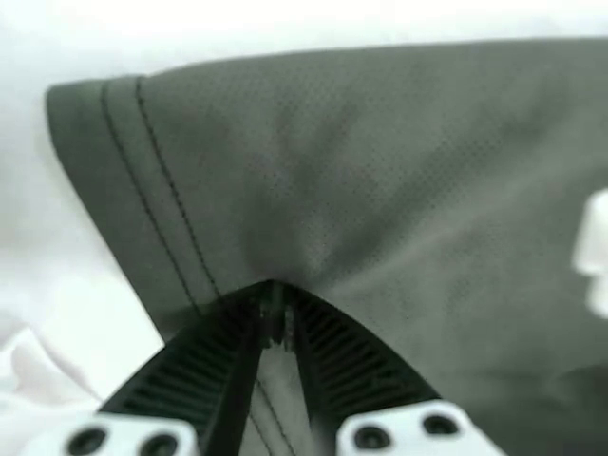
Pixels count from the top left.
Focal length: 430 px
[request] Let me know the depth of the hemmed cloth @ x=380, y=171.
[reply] roughly 9.5 cm
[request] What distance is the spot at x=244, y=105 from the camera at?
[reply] roughly 8.3 cm
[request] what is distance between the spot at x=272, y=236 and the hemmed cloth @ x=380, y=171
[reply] roughly 3.0 cm
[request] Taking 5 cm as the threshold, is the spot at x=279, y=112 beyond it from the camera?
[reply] yes
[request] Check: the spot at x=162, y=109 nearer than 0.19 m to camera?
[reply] yes
